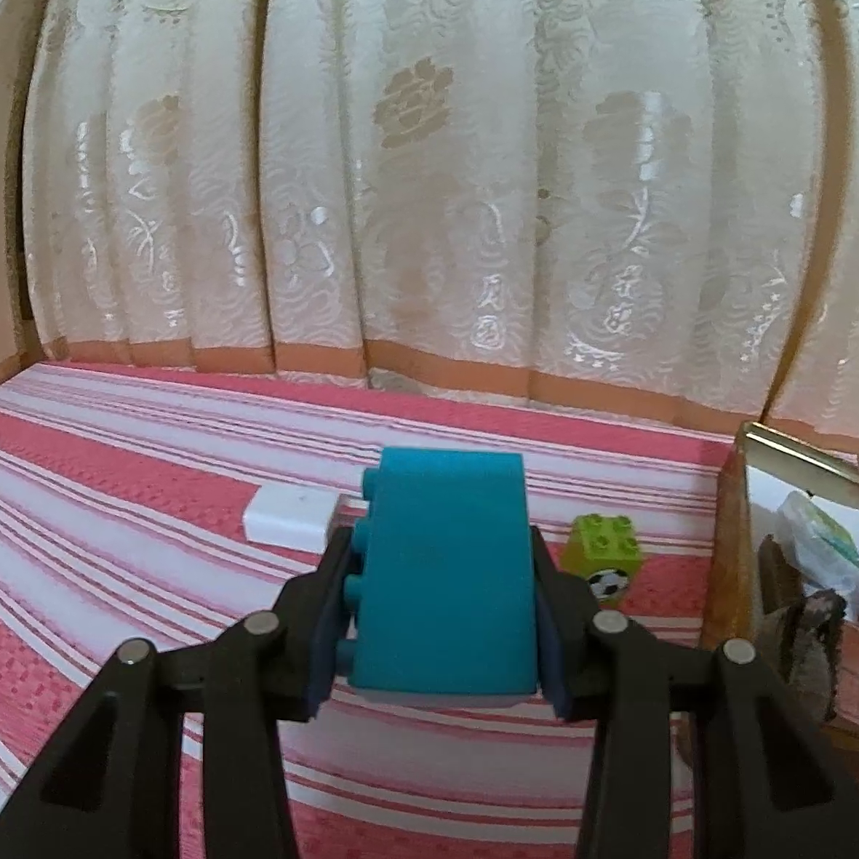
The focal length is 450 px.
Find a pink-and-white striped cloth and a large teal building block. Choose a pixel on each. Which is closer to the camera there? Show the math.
Pink-and-white striped cloth: pixel (70, 518), depth ≈ 21.2 cm
Large teal building block: pixel (441, 600), depth ≈ 9.0 cm
Depths: 9.0 < 21.2
Answer: large teal building block
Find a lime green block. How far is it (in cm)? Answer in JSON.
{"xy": [603, 550], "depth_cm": 19.4}
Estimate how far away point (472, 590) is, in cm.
9.2
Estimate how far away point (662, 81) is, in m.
0.244
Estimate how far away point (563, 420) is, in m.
0.391
